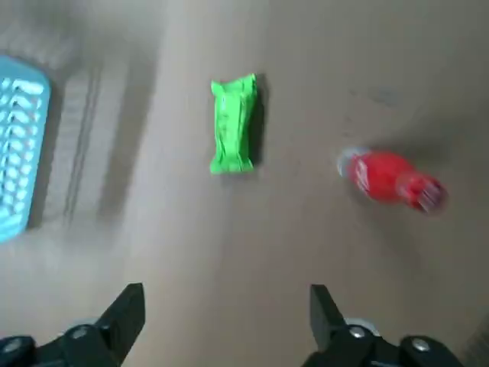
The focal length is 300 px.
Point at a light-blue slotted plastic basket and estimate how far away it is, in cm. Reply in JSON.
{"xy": [20, 144], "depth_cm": 38.6}
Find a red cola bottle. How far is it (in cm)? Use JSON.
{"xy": [386, 177], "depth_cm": 27.8}
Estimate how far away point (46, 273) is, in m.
0.477
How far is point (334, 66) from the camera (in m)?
0.392
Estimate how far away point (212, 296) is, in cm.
46.4
